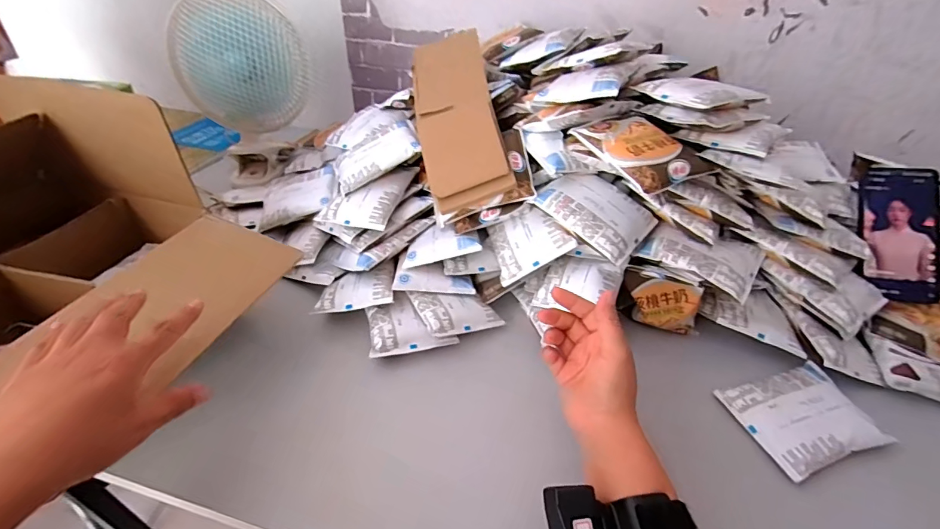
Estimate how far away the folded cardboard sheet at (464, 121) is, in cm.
57.4
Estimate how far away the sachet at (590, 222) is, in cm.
50.2
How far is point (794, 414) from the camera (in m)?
0.43
